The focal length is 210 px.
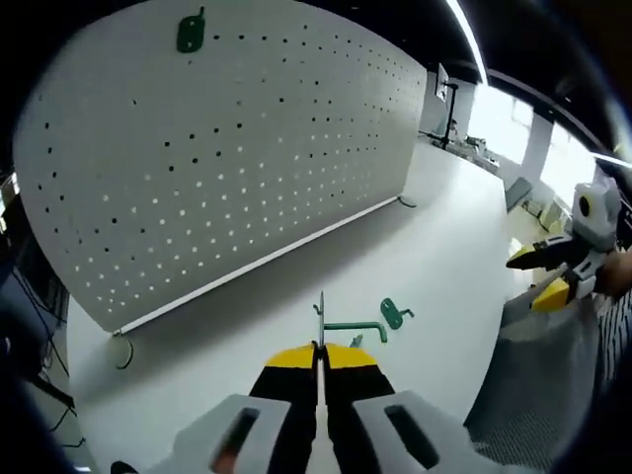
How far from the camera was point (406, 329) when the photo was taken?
9.65 inches

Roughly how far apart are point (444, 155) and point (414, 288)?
147.4cm

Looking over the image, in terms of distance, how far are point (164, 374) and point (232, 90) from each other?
1.059ft

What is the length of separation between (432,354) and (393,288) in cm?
11.7

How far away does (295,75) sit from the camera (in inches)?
7.06

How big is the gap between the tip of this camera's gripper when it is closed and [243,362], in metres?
0.137

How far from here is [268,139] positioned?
0.698 feet

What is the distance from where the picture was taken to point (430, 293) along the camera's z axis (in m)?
0.292

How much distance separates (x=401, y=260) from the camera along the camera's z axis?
0.347 m

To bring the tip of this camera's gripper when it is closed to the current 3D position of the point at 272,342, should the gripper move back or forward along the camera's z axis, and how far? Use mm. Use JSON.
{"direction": "forward", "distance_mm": 99}

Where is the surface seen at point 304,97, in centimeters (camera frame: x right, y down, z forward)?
(-1.5, -18.0, 20.6)

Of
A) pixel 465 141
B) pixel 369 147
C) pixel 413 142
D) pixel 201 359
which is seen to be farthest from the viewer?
pixel 465 141

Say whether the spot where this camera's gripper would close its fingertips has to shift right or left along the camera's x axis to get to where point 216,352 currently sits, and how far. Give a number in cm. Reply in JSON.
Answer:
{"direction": "left", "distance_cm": 11.6}

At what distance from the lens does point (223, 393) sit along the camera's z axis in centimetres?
16.7

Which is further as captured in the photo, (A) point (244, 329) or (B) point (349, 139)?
(B) point (349, 139)

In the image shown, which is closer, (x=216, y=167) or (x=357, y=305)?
(x=216, y=167)

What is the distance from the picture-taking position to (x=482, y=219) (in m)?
0.515

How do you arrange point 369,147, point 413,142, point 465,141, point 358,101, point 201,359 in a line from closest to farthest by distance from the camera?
point 201,359 → point 358,101 → point 369,147 → point 413,142 → point 465,141

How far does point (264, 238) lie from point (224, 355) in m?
0.170

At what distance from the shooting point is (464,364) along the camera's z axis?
196 mm

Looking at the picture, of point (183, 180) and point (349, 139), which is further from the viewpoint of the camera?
point (349, 139)

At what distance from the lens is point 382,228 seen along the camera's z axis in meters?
0.416

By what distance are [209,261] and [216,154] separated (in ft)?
0.448

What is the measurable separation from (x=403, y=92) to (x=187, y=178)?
41.2 centimetres

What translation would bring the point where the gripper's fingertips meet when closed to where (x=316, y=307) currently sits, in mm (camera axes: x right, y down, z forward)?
(1, 30, 141)

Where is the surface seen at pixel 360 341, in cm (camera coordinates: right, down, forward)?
(5.2, 11.4, 22.9)

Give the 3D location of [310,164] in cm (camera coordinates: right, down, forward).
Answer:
(-0.9, -11.4, 27.6)
